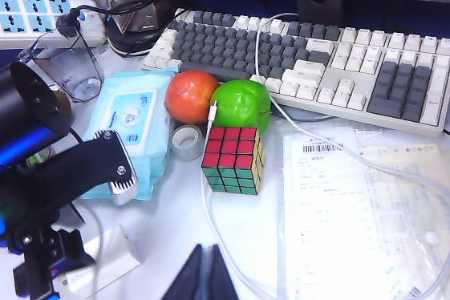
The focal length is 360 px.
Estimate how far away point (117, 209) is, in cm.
46.2
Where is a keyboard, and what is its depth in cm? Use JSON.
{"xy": [390, 80], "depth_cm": 45.4}
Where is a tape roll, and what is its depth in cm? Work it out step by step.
Location: (186, 147)
Endpoints: (187, 125), (187, 160)
Apparent size = 160 - 125 = 35 px
Real size ≈ 4.8 cm
Distance = focal length * real size / apparent size = 360 * 4.8 / 35 = 49.4 cm
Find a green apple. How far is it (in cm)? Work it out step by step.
Location: (244, 100)
Endpoints: (211, 99), (269, 109)
Apparent size = sqrt((269 - 211)^2 + (109 - 99)^2) = 59 px
Real size ≈ 7.6 cm
Distance = focal length * real size / apparent size = 360 * 7.6 / 59 = 46.4 cm
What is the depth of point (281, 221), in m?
0.405
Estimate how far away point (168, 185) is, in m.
0.471
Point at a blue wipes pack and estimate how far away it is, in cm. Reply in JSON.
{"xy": [129, 105], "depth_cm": 51.5}
